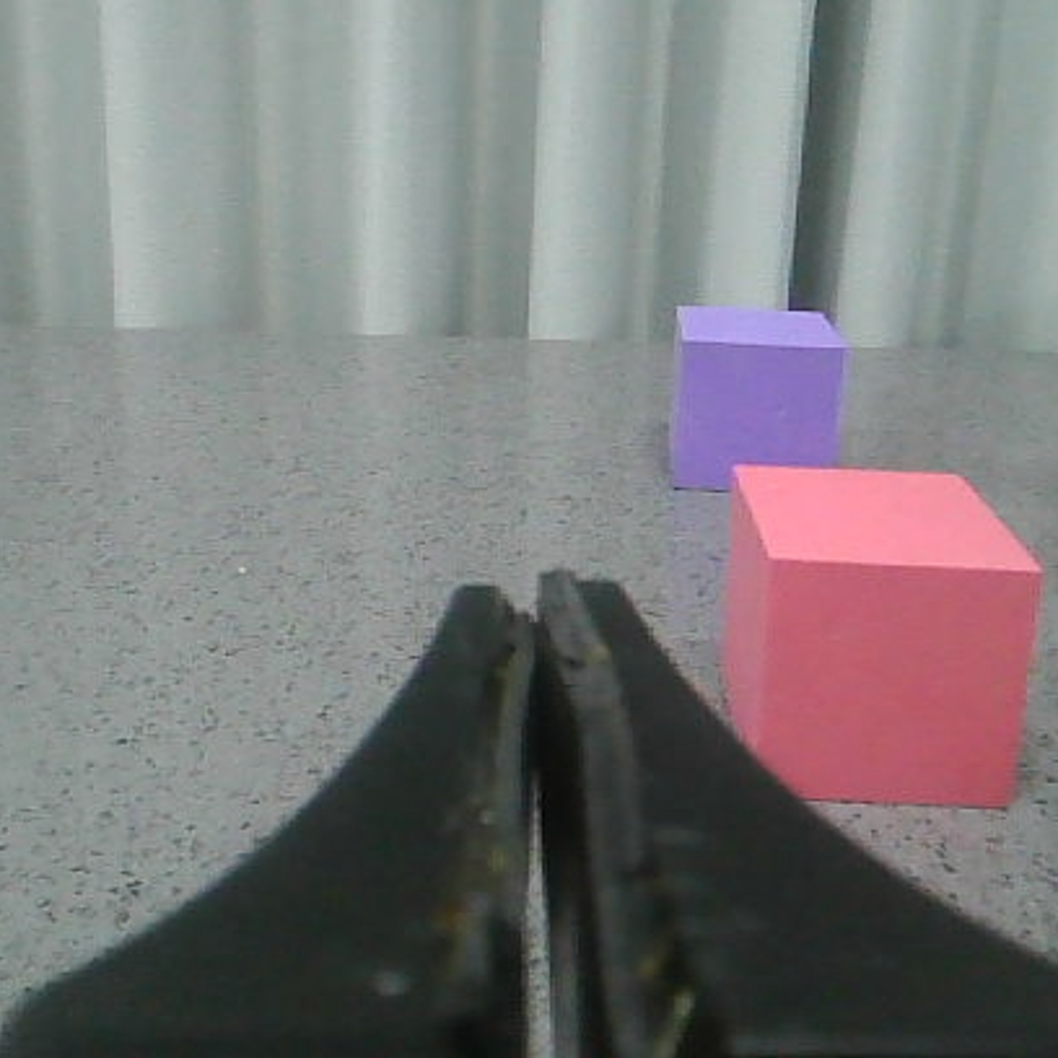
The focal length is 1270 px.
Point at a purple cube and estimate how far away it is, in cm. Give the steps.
Location: (763, 372)
Endpoints: (679, 396), (842, 404)
Size in pixels = sqrt((842 - 679)^2 + (404 - 396)^2) = 163 px
True size ≈ 6.1 cm
Depth = focal length * true size / size in pixels = 1270 * 6.1 / 163 = 47.5 cm
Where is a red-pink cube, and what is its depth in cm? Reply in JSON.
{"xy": [882, 597], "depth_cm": 28.3}
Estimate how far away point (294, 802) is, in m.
0.29
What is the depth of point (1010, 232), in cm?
73.8
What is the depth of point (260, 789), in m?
0.29
